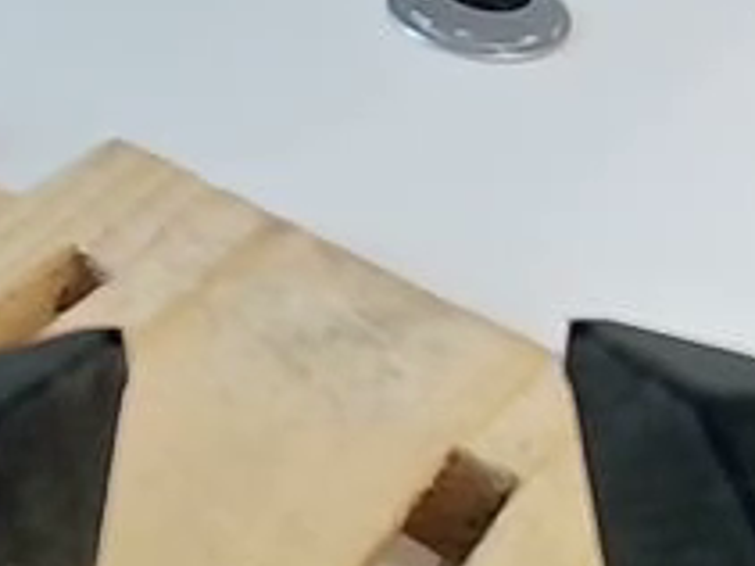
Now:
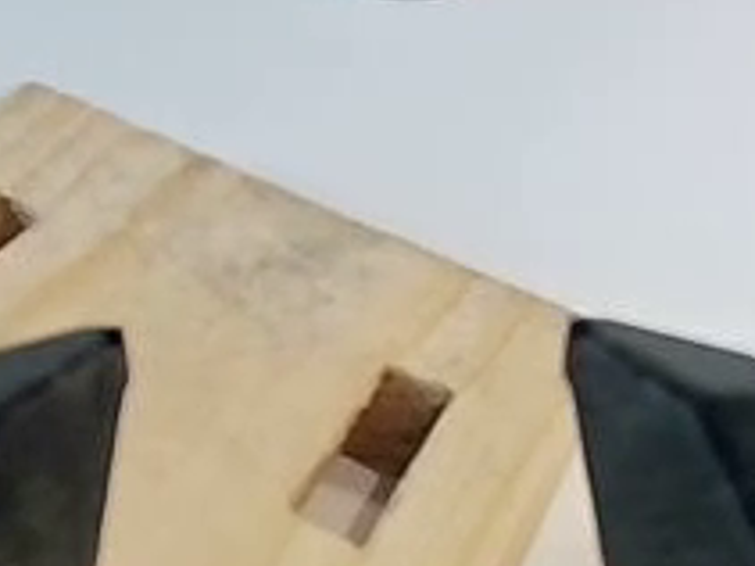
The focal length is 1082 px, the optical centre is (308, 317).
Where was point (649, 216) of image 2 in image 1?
[739, 297]
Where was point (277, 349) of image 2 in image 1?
[341, 423]
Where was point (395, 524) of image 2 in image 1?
out of view
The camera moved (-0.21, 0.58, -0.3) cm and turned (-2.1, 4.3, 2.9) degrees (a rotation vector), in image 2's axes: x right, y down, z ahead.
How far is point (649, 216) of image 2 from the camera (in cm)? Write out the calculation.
Match in image 1: (739, 297)
Lens distortion: small
Without the rotation = (739, 297) rotated by (2.1, -4.3, -2.9) degrees = (646, 239)
Parallax in y = 239 − 216 = 23 px
Pixels from centre = 239 − 317 = -78 px
Depth = (focal length × move down − pixels from centre × move ahead) / parallax = (1082 × 0.58 − (-78) × (-0.3)) / 23 = (627.56 − 23.4) / 23 = 604.16 / 23 = 26.3 cm
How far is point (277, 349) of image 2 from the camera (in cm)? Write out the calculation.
Match in image 1: (341, 423)
Lens distortion: small
Without the rotation = (341, 423) rotated by (2.1, -4.3, -2.9) degrees = (264, 383)
Parallax in y = 383 − 349 = 34 px
Pixels from centre = 383 − 317 = 66 px
Depth = (focal length × move down − pixels from centre × move ahead) / parallax = (1082 × 0.58 − 66 × (-0.3)) / 34 = (627.56 − (-19.8)) / 34 = 647.36 / 34 = 19.0 cm
